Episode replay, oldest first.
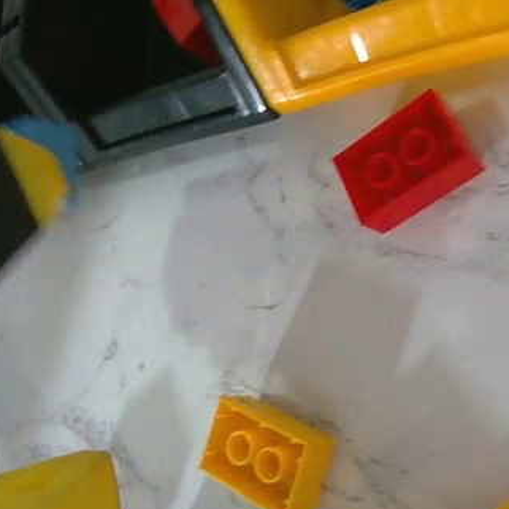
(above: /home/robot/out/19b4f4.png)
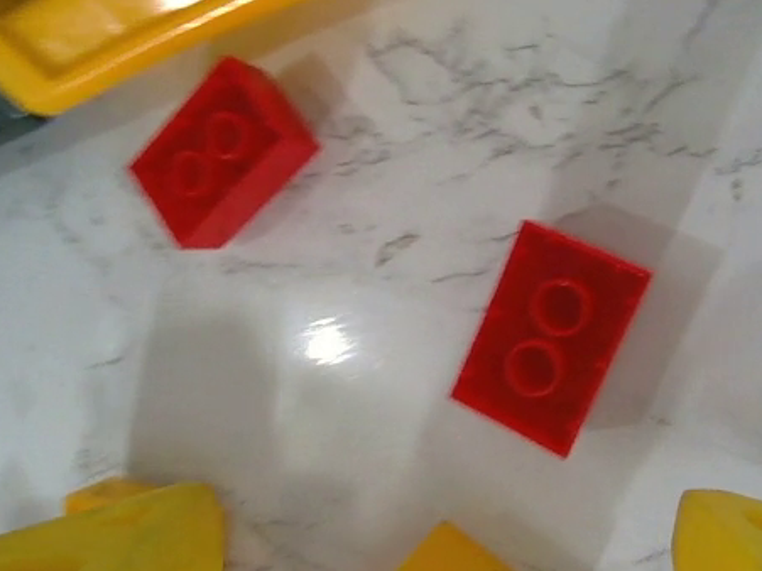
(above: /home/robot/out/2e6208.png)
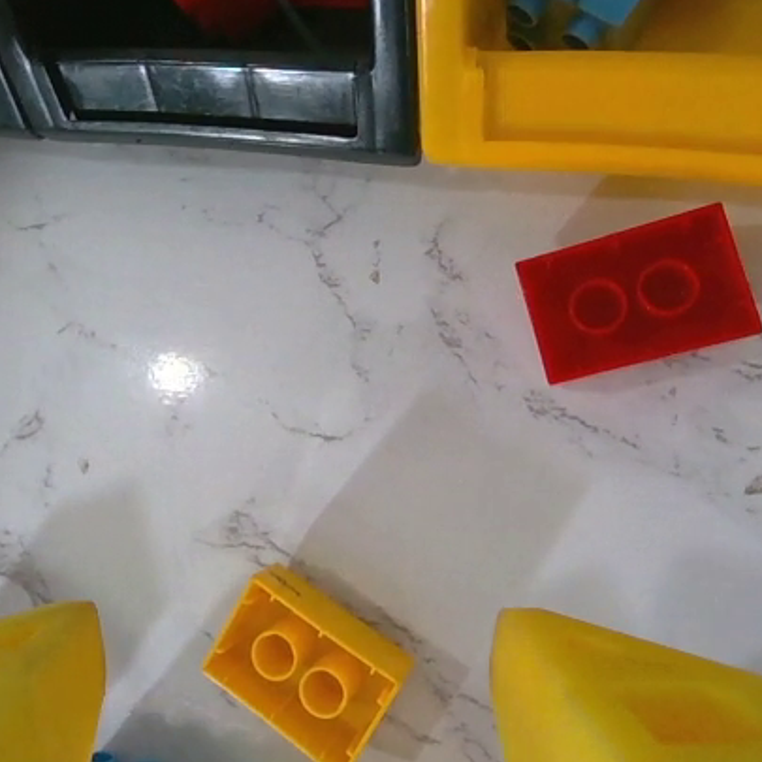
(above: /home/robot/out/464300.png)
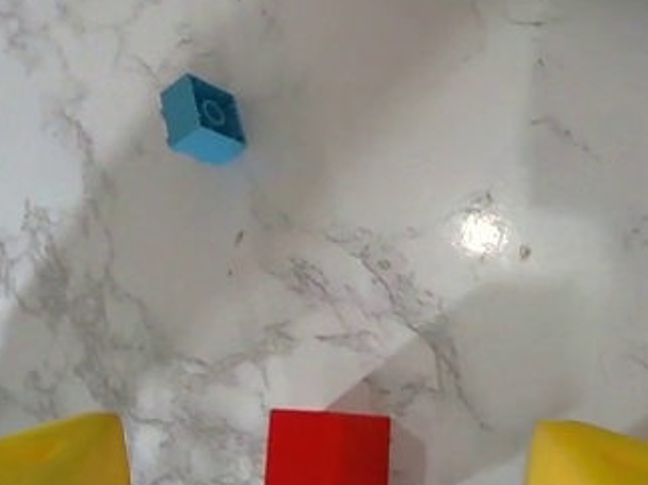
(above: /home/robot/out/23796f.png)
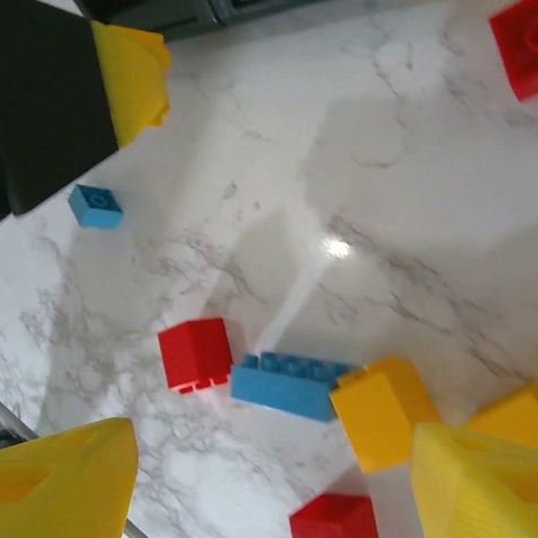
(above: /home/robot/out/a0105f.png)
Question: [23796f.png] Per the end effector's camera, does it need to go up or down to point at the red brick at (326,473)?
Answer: down

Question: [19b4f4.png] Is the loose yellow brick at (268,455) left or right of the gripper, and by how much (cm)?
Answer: left: 2.2 centimetres

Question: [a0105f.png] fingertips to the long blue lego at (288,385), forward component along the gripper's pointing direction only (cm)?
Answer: 11.0 centimetres

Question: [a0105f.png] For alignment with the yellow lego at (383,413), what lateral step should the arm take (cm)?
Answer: right: 4.8 centimetres

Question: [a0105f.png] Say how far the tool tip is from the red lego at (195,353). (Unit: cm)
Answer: 18.2 centimetres

